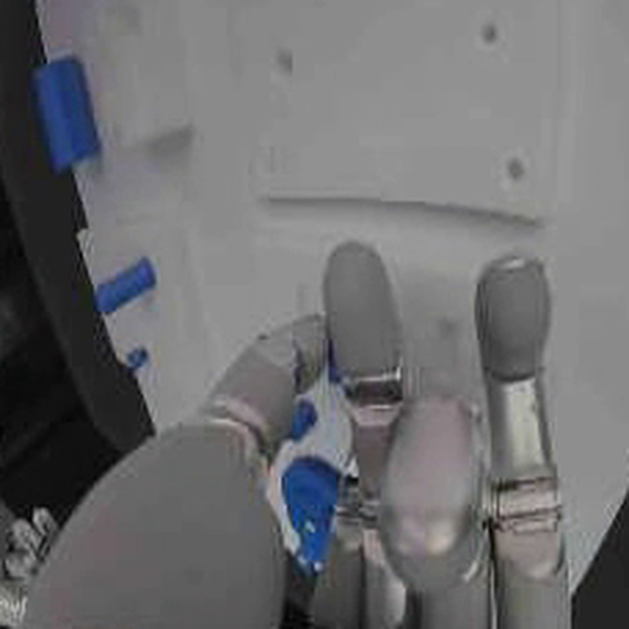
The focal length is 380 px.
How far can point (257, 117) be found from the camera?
14.2cm

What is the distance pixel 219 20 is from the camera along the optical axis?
0.141m

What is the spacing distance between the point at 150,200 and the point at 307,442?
15.0 centimetres

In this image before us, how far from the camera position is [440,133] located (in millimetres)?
105

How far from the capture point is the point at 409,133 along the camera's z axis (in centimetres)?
11.1

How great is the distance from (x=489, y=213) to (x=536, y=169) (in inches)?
0.81

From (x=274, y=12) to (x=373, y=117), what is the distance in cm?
4.9

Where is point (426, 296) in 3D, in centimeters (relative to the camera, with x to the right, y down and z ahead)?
(3.7, -0.6, 12.5)

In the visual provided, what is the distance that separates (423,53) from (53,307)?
1.830 feet

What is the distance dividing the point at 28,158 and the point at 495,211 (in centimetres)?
44.8

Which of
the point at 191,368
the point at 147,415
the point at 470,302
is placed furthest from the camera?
the point at 147,415

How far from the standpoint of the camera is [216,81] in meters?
0.154

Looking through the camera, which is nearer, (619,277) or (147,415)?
(619,277)

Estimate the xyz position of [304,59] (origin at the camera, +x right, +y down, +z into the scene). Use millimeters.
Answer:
(-3, -71, 122)

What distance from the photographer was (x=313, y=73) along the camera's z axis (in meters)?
0.122

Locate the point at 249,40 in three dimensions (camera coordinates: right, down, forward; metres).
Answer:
(-0.023, -0.085, 0.133)

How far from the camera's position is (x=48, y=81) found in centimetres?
19.0

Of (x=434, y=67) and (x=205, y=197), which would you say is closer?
(x=434, y=67)

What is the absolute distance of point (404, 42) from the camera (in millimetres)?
101

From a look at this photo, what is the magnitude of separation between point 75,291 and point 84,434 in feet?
2.943

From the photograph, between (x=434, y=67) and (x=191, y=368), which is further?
(x=191, y=368)

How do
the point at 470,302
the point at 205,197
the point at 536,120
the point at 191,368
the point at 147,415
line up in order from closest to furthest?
the point at 536,120 < the point at 470,302 < the point at 205,197 < the point at 191,368 < the point at 147,415

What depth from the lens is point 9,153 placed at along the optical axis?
377 mm
